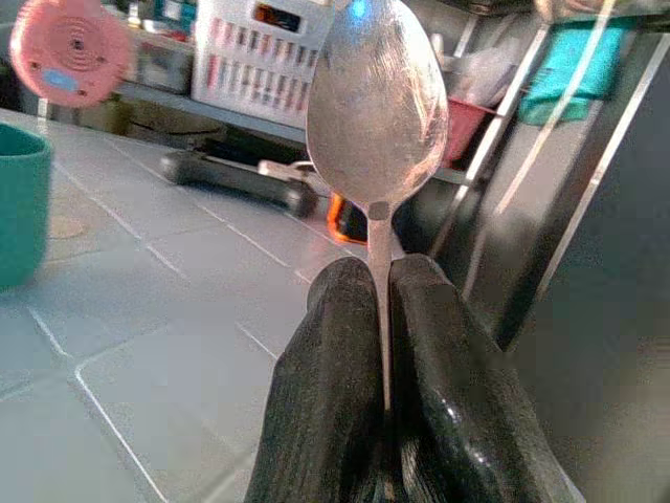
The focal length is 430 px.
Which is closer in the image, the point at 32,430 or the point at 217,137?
the point at 32,430

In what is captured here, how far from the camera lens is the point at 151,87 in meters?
0.68

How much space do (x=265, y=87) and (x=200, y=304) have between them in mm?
473

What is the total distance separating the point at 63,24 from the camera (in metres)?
0.57

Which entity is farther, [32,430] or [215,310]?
[215,310]

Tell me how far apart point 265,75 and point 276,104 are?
47 mm

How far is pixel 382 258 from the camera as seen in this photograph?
109mm

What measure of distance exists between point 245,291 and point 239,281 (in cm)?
1.7

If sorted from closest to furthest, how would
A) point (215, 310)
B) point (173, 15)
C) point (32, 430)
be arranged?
1. point (32, 430)
2. point (215, 310)
3. point (173, 15)

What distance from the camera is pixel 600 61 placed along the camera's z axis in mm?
593

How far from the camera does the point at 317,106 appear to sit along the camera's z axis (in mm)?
123

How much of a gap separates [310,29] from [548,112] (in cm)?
40.3

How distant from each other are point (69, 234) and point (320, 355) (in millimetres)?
365

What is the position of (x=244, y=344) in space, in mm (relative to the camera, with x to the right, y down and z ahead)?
(-61, 67, 288)

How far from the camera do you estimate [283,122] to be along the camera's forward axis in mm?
711

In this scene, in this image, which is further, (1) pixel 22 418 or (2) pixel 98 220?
(2) pixel 98 220

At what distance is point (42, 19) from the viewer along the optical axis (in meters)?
0.55

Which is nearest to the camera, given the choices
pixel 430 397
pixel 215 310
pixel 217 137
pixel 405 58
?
pixel 430 397

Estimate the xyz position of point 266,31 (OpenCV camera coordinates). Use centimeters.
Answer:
(-10.2, -32.4, 64.2)

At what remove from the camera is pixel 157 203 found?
466mm

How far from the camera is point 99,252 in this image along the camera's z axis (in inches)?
13.42

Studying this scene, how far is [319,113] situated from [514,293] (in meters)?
0.69

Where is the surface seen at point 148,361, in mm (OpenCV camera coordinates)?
(-108, 68, 246)
